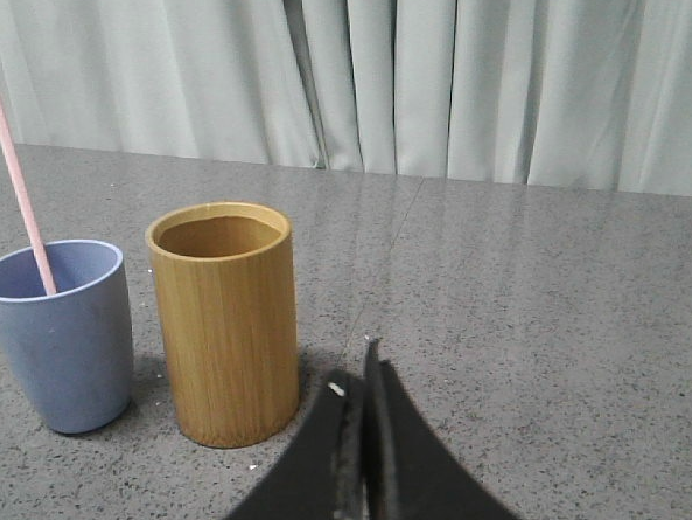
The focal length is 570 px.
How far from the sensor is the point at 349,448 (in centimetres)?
8.4

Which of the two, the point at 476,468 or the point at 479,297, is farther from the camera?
the point at 479,297

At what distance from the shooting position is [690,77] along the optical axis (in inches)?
26.11

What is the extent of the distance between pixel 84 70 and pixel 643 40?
30.31 inches

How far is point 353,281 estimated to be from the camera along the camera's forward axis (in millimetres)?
539

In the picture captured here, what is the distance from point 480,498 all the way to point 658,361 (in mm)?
418

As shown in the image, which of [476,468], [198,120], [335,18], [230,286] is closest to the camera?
[230,286]

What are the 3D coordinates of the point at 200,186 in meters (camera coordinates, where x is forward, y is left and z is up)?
(0.775, 0.196, 0.099)

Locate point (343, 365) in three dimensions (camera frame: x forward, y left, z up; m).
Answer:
(0.426, 0.002, -0.078)

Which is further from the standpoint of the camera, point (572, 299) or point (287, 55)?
point (287, 55)

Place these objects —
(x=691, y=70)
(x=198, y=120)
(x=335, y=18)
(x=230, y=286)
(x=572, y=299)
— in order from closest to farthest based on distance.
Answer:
1. (x=230, y=286)
2. (x=572, y=299)
3. (x=691, y=70)
4. (x=335, y=18)
5. (x=198, y=120)

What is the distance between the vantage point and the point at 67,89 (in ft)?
2.928

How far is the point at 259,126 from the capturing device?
84.9cm

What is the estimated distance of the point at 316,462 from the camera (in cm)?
8.0

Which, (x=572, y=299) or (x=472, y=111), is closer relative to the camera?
(x=572, y=299)

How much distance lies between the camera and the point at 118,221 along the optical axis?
0.675 m

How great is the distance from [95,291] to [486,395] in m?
0.258

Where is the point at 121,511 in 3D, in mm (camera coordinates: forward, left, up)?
(315, 121, -135)

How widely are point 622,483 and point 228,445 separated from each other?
9.04 inches

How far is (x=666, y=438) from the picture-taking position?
1.171 feet

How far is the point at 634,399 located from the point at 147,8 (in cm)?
78.7

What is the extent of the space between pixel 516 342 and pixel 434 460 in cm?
39.0

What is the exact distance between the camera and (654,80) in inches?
26.84
